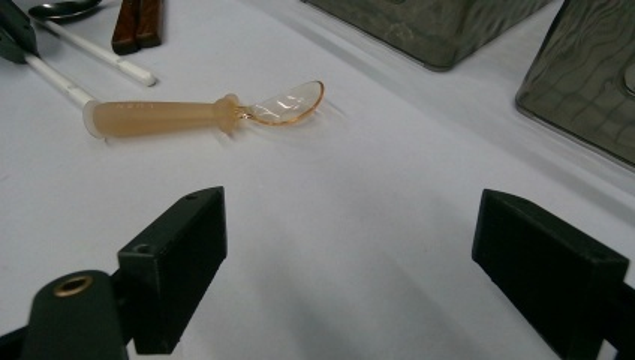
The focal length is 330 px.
**how far past point <372, 200> is point <226, 21>, depth-wise
Answer in cm.**
10.5 centimetres.

**what depth is point <532, 114> at
Answer in cm.**
17.1 centimetres.

**How much distance separates the camera from the translucent amber spoon at <186, 114>? Answer in cm.**
17.7 centimetres.

